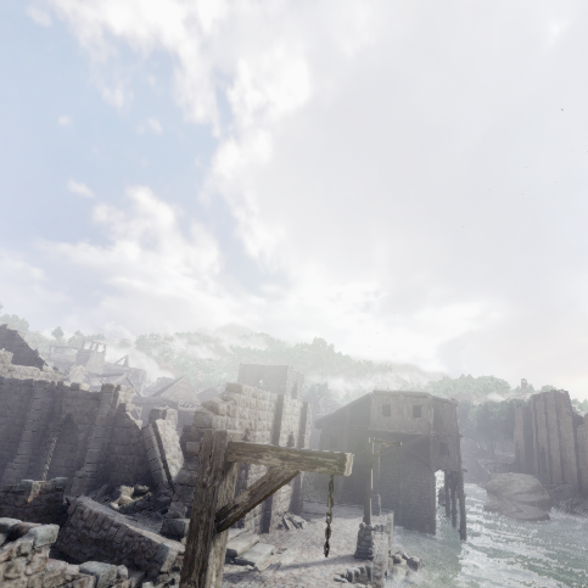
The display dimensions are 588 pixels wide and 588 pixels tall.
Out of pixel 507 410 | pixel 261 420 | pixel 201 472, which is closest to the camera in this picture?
pixel 201 472

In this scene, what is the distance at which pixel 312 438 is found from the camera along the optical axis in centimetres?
6878

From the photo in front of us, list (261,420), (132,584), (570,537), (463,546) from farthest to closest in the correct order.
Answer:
1. (570,537)
2. (463,546)
3. (261,420)
4. (132,584)

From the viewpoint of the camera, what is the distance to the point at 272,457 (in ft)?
11.9

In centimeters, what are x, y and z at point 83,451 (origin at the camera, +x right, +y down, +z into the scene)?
(-1194, 924, 2304)

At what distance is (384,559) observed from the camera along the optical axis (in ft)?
50.2

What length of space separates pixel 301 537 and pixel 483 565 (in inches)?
499

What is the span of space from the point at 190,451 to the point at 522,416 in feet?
224

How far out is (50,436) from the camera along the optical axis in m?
24.0

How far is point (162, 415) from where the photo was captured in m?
27.6

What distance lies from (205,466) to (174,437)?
20.7 metres

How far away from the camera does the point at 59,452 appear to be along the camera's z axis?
78.0ft

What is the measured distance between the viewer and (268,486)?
3561 millimetres

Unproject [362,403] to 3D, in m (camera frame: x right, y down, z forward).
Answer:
(6.35, 10.28, 34.50)

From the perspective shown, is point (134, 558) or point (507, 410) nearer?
point (134, 558)

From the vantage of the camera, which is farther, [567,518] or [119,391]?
[567,518]

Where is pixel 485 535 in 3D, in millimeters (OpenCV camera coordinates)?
(15442, 19629, 28879)

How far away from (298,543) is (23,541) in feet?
41.7

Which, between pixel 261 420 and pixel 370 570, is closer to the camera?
pixel 370 570

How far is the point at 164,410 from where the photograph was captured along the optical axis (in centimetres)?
2766

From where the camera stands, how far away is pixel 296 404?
23.8m

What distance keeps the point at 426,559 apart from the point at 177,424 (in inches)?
1348

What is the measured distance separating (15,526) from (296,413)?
17217 millimetres
